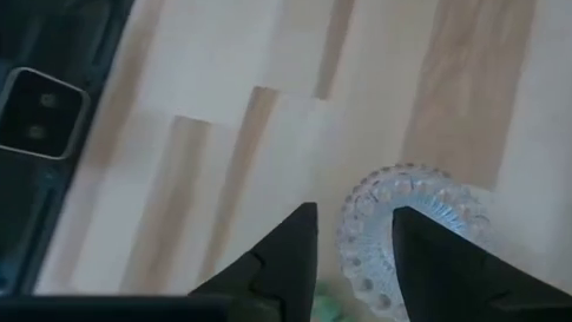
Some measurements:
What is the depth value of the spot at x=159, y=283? Estimated at 18.9 centimeters.
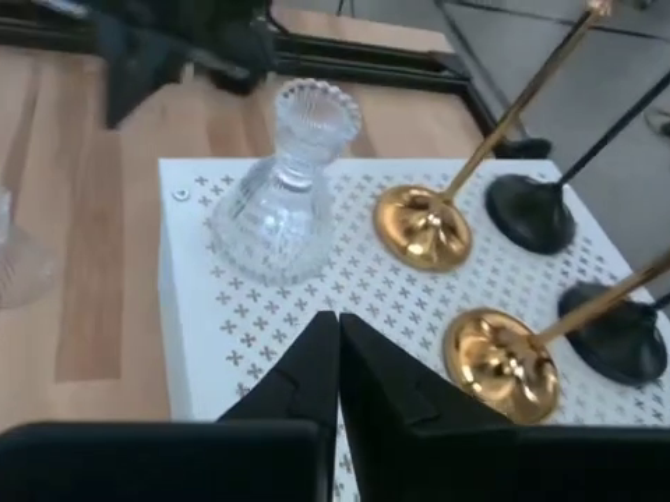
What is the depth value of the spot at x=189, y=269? Estimated at 21.9 centimeters.
